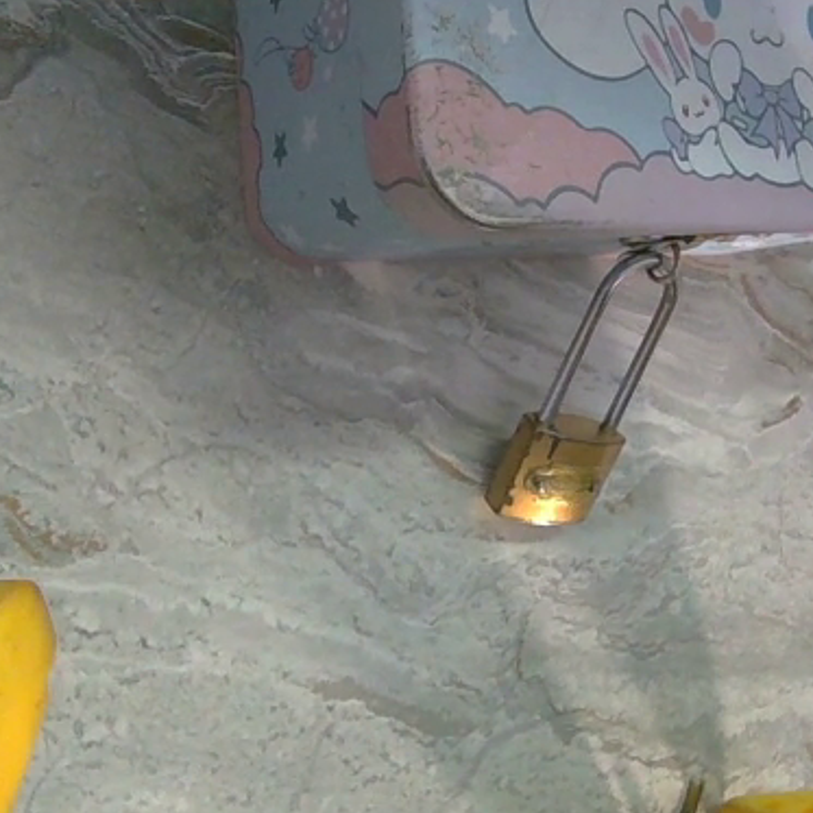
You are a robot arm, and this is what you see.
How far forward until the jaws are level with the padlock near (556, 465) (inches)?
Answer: About 4.1 inches.
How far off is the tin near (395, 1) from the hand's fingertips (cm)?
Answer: About 8.8 centimetres.
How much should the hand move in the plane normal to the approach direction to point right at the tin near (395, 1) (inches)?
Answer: 0.4 inches left / 2.3 inches up.
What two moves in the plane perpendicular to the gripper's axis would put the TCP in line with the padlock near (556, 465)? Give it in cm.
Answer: 2.4 centimetres right / 5.4 centimetres down.
